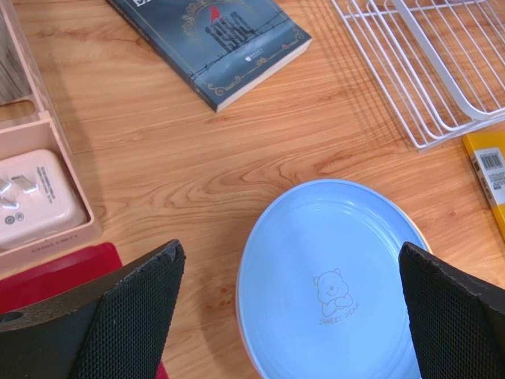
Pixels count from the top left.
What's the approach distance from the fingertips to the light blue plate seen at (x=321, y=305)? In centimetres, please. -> About 5.9 cm.
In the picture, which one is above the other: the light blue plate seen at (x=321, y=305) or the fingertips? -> The fingertips.
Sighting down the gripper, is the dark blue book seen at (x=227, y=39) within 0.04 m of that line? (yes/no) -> No.
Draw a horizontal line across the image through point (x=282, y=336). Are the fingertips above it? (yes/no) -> Yes.
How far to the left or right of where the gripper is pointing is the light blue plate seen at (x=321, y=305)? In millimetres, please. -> 26 mm to the right.
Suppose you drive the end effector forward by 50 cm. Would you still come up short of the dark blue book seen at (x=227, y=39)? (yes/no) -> No.
